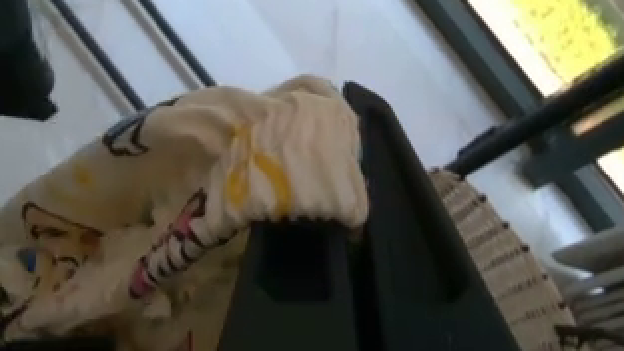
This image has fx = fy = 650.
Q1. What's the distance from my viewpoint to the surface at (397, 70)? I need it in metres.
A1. around 1.35 m

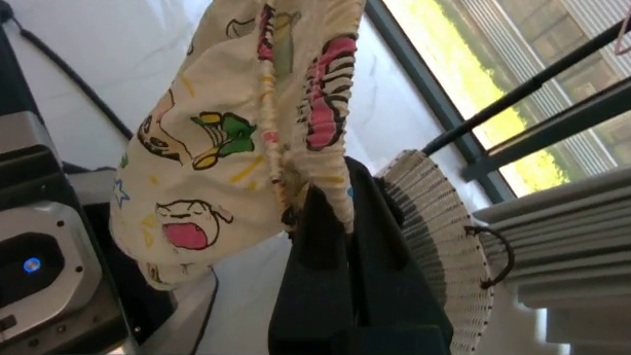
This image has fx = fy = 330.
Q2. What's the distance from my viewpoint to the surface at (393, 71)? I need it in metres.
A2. around 1.50 m

